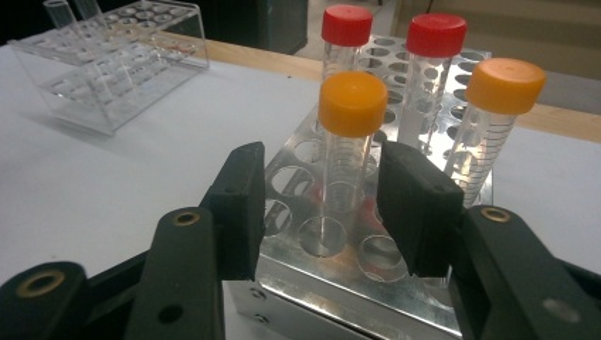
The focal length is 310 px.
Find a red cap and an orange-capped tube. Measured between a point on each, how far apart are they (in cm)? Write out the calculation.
Red cap: pixel (347, 19), depth ≈ 12.5 cm
Orange-capped tube: pixel (353, 94), depth ≈ 9.1 cm
Gap across the image ≈ 3.9 cm
Depth gap = 12.5 - 9.1 = 3.4 cm
Distance = √(gap across the image² + depth gap²) = √(3.9² + 3.4²) = 5.2 cm
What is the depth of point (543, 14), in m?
1.13
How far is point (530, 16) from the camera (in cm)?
114.3
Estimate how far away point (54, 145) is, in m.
0.27
